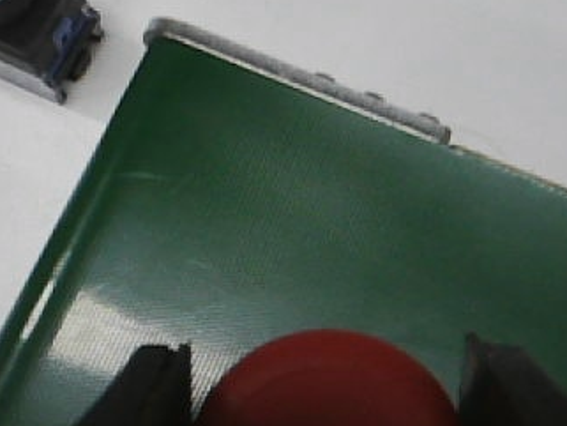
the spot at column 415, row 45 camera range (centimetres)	29
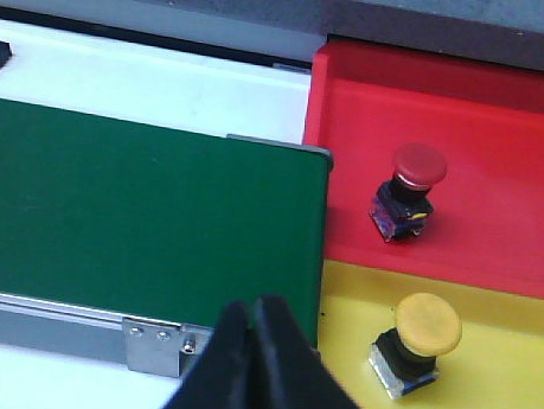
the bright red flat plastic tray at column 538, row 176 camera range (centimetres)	53
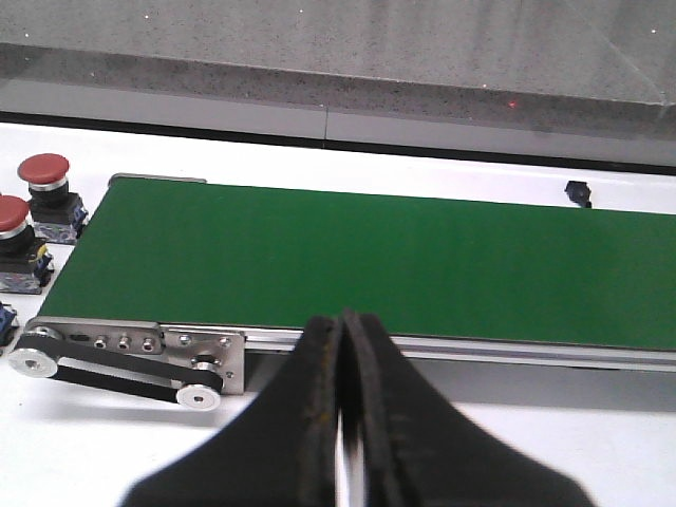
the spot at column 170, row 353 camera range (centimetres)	33
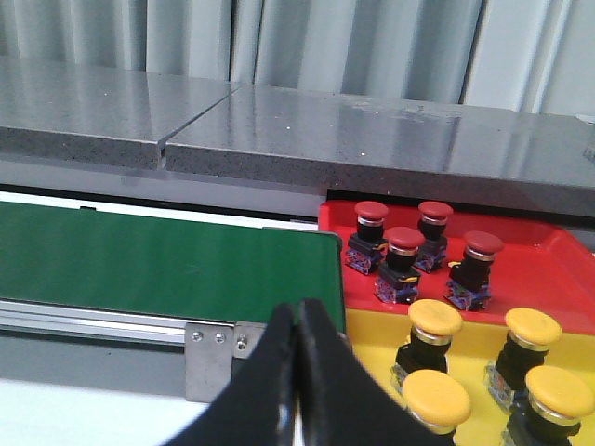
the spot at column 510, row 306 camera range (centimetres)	48
